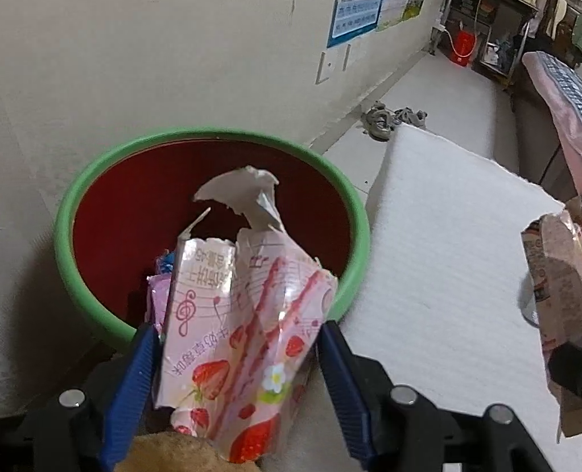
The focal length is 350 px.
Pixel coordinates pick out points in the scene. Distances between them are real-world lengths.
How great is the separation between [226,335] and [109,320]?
0.12 m

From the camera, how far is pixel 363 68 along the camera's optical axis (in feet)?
3.65

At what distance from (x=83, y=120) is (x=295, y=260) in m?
0.34

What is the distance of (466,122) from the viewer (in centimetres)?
155.4

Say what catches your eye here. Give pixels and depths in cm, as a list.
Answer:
- red bucket [462,46]: 213.7 cm
- metal shelf [483,15]: 200.7 cm
- pale floor [441,83]: 184.9 cm

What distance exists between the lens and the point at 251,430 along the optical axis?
0.09m

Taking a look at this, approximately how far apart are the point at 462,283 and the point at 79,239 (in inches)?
13.26

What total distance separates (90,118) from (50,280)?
0.23m

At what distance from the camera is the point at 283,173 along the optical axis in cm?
35.0

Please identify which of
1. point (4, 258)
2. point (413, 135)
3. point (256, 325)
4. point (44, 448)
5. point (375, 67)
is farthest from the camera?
point (375, 67)

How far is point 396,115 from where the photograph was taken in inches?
51.33

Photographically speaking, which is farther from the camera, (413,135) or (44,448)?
(413,135)

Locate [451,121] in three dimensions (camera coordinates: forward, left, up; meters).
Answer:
(1.519, -0.796, 0.548)

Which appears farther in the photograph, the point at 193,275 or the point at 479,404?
the point at 479,404

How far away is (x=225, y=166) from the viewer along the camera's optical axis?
363mm

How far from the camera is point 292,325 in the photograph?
0.356 ft

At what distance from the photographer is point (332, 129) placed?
43.45 inches

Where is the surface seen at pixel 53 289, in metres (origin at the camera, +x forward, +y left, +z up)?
(0.397, 0.323, -0.075)
